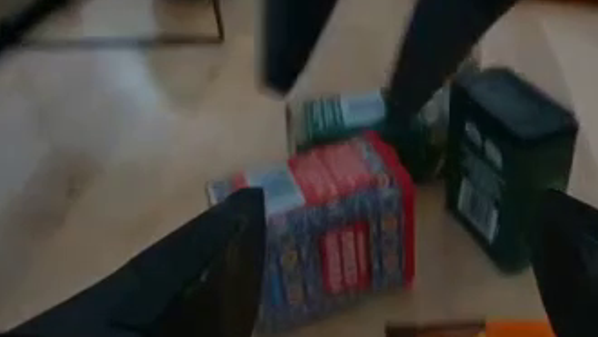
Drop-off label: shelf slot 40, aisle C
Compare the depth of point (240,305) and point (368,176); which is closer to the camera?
Point (240,305).
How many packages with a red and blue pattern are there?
There is one package with a red and blue pattern.
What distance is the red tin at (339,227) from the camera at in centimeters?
Approx. 24.1 cm.
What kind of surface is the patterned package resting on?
A pale, light brown surface
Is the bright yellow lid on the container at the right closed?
The lid on the container at the right is dark, not bright yellow, and it looks closed.
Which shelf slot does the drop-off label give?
Shelf slot 40
